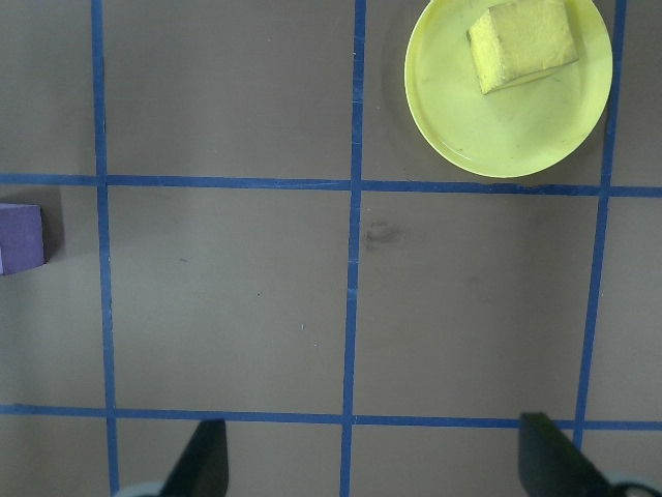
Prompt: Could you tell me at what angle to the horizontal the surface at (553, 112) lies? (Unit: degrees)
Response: about 4 degrees

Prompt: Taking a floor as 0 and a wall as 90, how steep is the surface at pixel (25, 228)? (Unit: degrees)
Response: about 89 degrees

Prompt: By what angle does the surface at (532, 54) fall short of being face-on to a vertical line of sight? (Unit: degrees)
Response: about 2 degrees

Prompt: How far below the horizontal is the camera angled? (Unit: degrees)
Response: about 81 degrees

